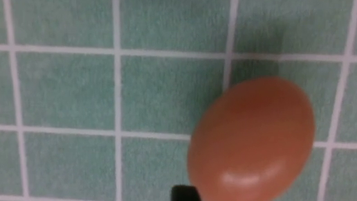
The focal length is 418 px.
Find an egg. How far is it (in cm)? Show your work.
Pixel: (251, 142)
Edge pixels: (208, 108), (294, 181)
Apparent span = sqrt((294 - 208)**2 + (181 - 108)**2) = 113 px
Actual span ~ 4.6 cm
Depth = focal length * actual span / apparent span = 418 * 4.6 / 113 = 17.0 cm
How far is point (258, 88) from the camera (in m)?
0.176
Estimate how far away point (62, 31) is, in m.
0.208
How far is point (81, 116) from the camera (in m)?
0.225
